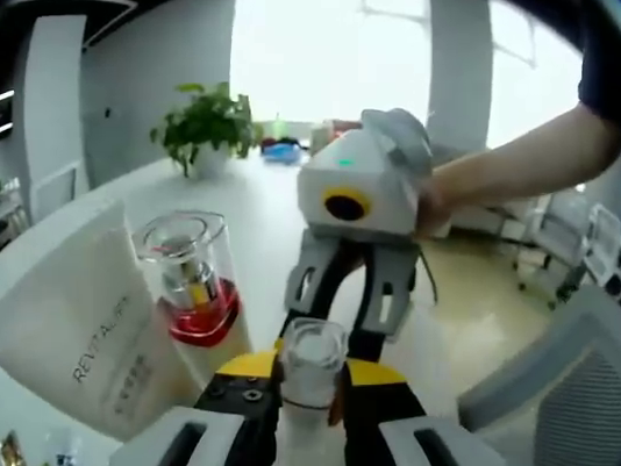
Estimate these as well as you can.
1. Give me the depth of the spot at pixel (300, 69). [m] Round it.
1.9 m.
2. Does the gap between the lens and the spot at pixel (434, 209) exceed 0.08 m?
Yep.
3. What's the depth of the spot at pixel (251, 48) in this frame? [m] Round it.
1.8 m.
